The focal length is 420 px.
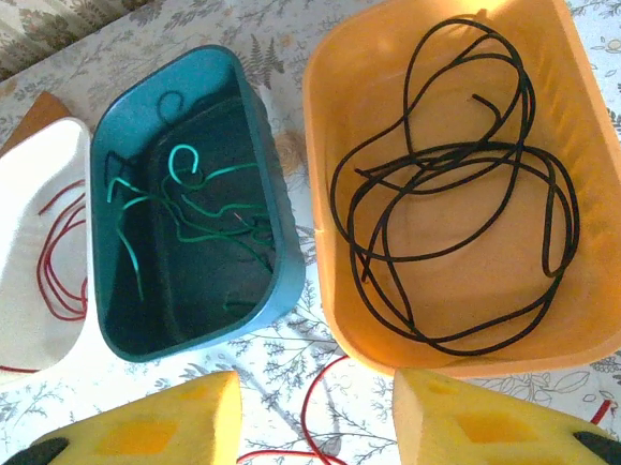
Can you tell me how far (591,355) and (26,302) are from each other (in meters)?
0.478

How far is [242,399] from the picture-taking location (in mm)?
321

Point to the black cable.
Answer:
(438, 166)

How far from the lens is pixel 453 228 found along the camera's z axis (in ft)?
0.934

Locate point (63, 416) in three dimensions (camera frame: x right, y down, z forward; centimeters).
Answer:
(-23.3, 17.4, 39.3)

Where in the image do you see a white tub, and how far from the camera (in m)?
[9,253], 0.429 m

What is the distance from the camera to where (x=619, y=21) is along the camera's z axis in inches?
10.97

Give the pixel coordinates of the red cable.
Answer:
[49, 266]

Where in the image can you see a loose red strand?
(306,407)

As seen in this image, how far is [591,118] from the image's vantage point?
8.40 inches

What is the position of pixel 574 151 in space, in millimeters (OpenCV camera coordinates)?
(158, -48, 247)

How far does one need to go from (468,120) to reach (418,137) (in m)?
0.036

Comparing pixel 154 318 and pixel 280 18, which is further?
pixel 280 18

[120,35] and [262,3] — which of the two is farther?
[120,35]

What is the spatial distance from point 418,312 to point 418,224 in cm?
6.1

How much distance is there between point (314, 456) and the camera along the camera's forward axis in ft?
0.942

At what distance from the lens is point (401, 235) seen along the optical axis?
0.979ft

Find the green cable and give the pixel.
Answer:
[172, 160]

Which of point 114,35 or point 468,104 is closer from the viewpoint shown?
point 468,104

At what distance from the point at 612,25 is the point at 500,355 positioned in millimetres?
235

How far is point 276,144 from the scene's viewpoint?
371 millimetres

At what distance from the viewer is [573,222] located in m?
0.254

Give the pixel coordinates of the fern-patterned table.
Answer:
[289,18]
